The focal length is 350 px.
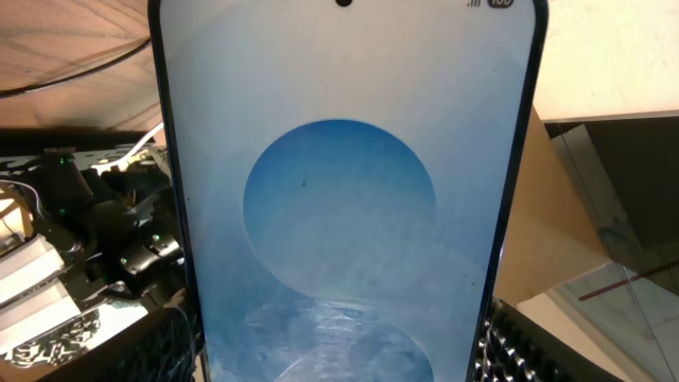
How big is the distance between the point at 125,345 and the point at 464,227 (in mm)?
76

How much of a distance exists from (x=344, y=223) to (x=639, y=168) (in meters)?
0.88

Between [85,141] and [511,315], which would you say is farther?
[85,141]

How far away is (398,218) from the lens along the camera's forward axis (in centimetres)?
8.2

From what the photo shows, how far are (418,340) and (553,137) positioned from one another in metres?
0.96

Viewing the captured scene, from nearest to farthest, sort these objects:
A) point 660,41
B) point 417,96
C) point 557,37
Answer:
point 417,96 → point 660,41 → point 557,37

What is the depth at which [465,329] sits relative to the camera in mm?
92

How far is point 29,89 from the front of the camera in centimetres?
33.2

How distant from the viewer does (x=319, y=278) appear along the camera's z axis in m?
0.09

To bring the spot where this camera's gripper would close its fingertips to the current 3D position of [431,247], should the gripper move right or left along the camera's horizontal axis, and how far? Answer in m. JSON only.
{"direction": "right", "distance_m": 0.023}

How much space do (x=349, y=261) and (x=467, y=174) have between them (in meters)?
0.04

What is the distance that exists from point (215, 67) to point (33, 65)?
0.35 meters

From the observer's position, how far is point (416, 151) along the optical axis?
7.7cm

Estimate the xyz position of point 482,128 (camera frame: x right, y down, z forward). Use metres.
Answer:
(0.030, -0.014, 0.075)

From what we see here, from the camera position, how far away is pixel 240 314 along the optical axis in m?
0.09

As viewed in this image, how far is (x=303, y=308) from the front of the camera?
9.1cm

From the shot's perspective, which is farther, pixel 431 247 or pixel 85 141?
pixel 85 141

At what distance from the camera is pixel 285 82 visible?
0.237 feet

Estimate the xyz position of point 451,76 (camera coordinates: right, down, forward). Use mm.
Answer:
(23, -24, 71)

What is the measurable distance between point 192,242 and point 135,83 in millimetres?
429

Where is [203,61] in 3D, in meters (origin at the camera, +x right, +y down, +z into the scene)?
(-0.029, -0.027, 0.071)

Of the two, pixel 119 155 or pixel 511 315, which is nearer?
pixel 511 315

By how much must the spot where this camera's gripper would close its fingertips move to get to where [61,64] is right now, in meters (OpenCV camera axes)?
(-0.262, -0.153, 0.223)

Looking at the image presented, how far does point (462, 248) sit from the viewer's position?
8.4 centimetres

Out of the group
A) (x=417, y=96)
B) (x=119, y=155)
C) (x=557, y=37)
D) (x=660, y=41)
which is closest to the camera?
(x=417, y=96)

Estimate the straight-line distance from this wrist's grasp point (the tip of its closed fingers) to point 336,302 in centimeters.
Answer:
0.7

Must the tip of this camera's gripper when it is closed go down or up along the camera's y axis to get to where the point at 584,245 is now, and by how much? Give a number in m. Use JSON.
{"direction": "down", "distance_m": 0.105}
